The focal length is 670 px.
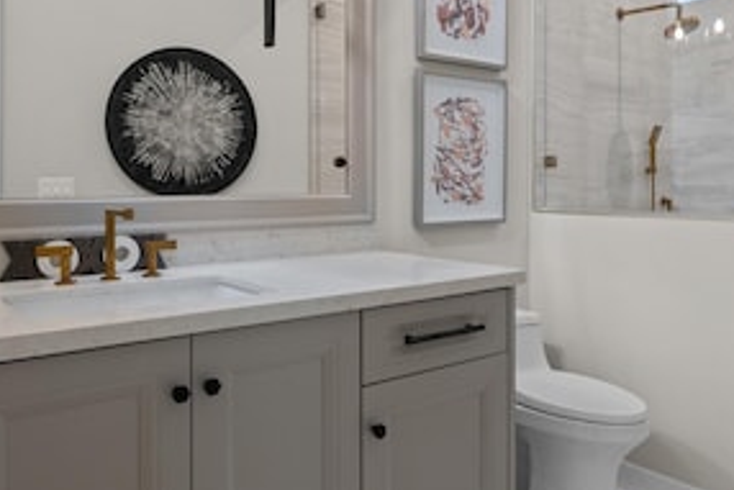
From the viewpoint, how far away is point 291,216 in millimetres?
1924

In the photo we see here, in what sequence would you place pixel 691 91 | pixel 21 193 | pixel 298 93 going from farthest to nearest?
pixel 691 91 > pixel 298 93 > pixel 21 193

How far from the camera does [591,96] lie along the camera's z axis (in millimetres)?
2701

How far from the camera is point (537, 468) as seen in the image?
220cm

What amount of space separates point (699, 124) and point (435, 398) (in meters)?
1.82

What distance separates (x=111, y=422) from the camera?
3.65 feet

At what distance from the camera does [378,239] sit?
7.13 feet

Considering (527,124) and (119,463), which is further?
(527,124)

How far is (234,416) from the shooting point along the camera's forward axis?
1.26 m

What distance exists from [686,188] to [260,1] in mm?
1749

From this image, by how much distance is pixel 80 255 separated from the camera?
154 centimetres

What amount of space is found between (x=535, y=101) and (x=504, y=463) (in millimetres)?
1422

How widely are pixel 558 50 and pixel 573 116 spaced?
27cm

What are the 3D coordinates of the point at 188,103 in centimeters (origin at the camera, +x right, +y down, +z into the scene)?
(-46, -37, 171)

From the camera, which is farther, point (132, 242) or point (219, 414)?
point (132, 242)

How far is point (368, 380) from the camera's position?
145 centimetres

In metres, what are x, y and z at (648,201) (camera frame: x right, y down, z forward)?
(1.09, -0.18, 2.61)

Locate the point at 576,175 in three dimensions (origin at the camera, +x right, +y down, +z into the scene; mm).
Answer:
(832, -290, 2673)

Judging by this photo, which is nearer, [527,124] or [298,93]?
[298,93]

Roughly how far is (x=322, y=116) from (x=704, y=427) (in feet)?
5.22

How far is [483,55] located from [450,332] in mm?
1202

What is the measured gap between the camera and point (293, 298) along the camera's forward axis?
1305 millimetres

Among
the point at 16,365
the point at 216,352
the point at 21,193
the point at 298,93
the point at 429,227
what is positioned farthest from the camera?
the point at 429,227
